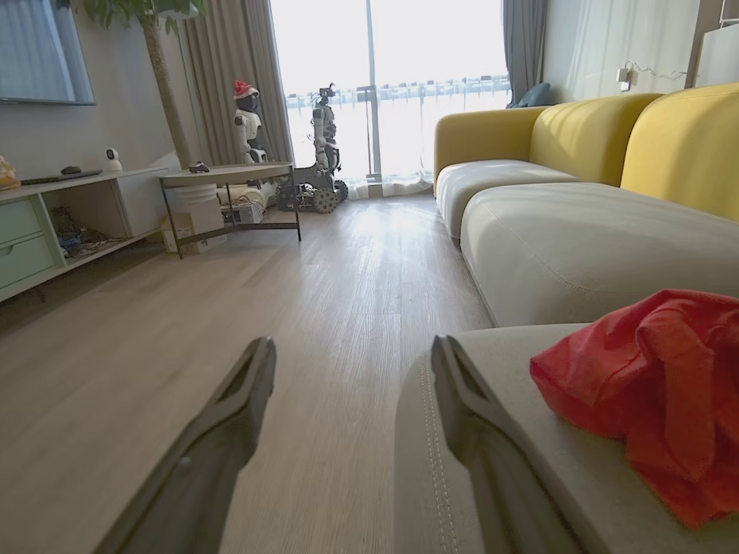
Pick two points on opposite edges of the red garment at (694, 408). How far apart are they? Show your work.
Actual size ≈ 13.9 cm
Edge pixels: (694, 291), (694, 527)
Size in the image = 527 − 291 = 236 px
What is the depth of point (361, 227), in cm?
265.1
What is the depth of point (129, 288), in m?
1.90
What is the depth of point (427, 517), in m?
0.31
